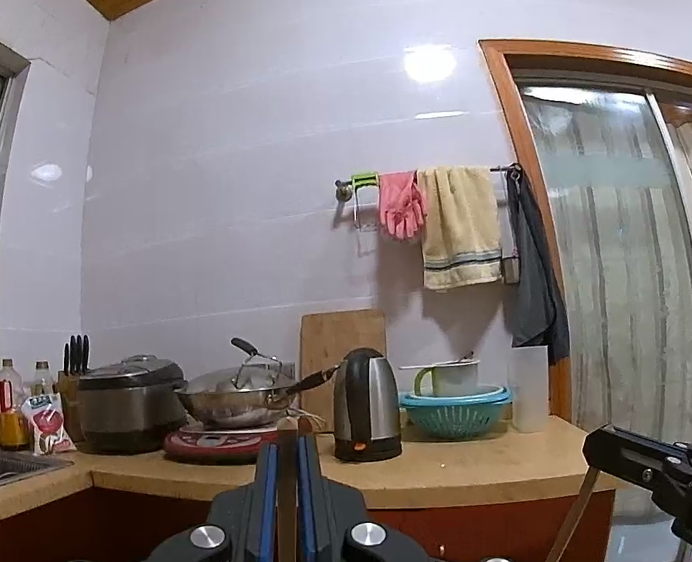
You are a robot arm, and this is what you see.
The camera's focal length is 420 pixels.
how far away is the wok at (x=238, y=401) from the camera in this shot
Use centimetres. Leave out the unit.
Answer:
92.3
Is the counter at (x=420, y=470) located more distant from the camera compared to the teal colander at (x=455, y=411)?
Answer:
Nope.
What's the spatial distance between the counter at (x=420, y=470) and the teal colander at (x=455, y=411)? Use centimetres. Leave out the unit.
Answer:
22.2
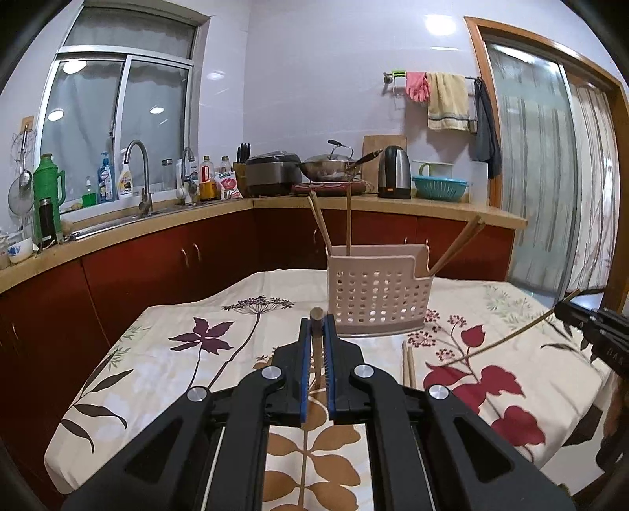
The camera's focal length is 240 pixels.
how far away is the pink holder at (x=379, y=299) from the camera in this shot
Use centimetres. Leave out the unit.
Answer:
37.9
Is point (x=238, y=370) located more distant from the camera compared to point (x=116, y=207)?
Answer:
Nope.
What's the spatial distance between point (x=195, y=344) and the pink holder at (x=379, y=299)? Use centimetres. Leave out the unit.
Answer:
32.8
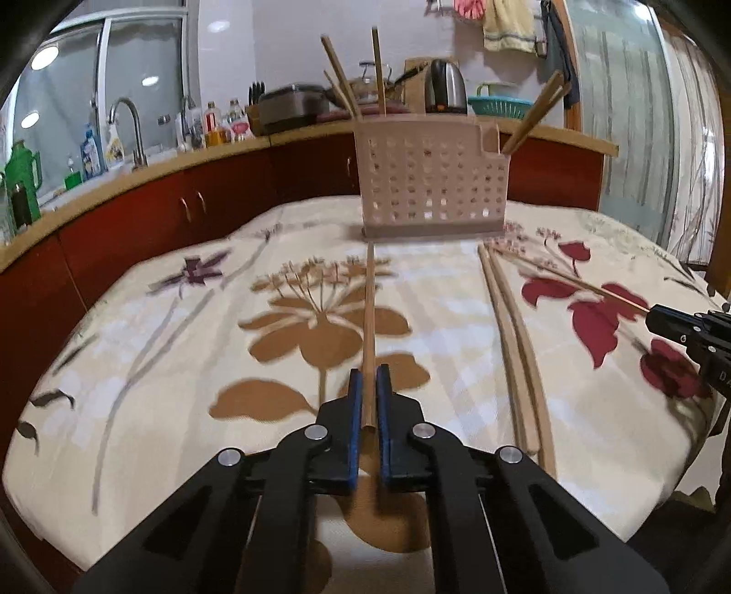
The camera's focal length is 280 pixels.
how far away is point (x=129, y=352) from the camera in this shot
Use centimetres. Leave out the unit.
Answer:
18.6
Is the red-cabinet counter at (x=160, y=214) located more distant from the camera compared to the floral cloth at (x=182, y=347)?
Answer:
Yep.
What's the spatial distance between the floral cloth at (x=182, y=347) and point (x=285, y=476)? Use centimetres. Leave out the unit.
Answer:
18.3
